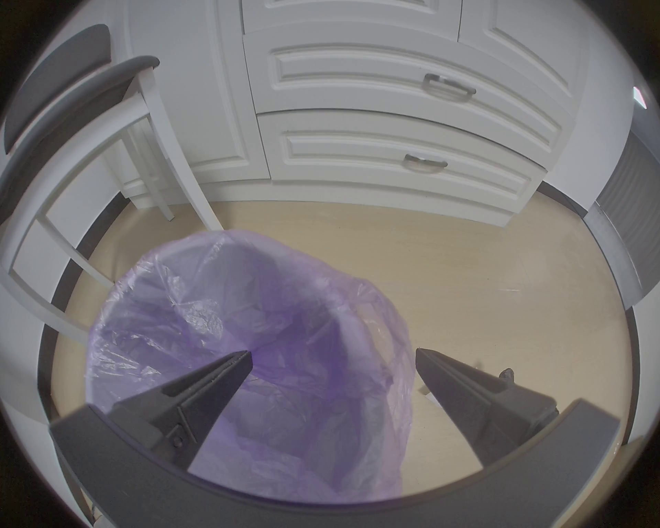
Distance of the spot at <410, 303> from the lens?
A. 34.8 cm
B. 18.4 cm
C. 5.2 cm
D. 9.8 cm
Answer: A
Which of the two, the spot at <351, 311> or the spot at <273, 136>, is further from the camera?
A. the spot at <273, 136>
B. the spot at <351, 311>
Answer: A
Tell me how far it is between the spot at <470, 213> and the spot at <410, 303>.
A. 83.0 cm
B. 176.2 cm
C. 39.1 cm
D. 374.0 cm
Answer: C
The spot at <470, 213> vs the spot at <265, 249>, which is nearer the lens?
A. the spot at <470, 213>
B. the spot at <265, 249>
Answer: B
